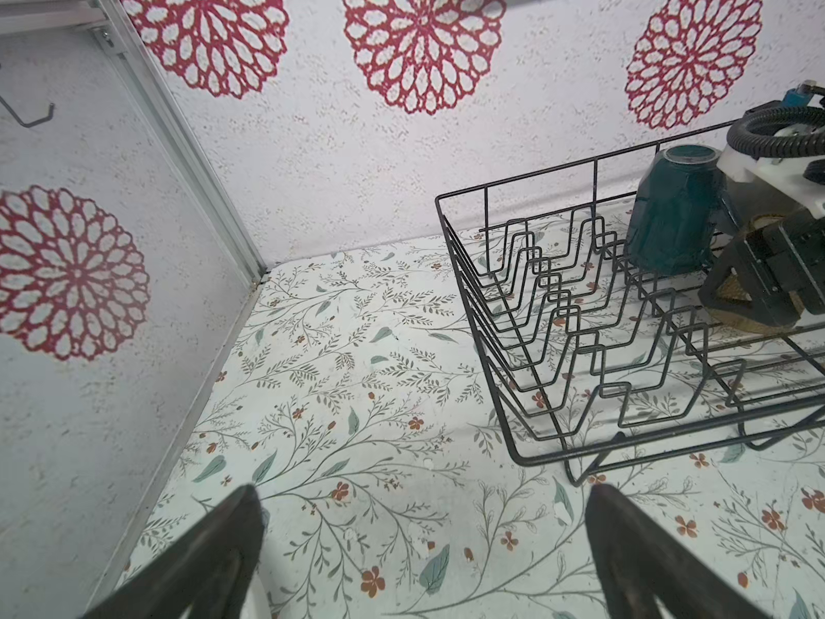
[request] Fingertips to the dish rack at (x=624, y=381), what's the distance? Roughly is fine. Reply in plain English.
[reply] The straight-line distance between the gripper tips and the dish rack at (x=624, y=381) is 30 centimeters.
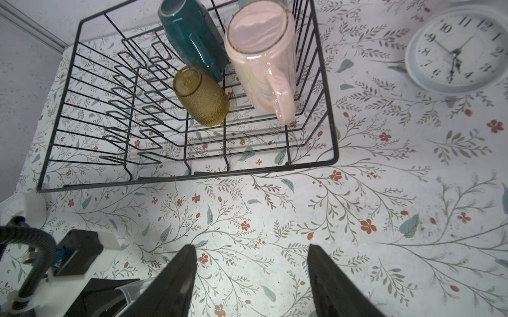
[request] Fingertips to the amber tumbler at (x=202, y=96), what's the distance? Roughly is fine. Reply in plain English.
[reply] The straight-line distance between the gripper tips and the amber tumbler at (x=202, y=96) is 23 centimeters.
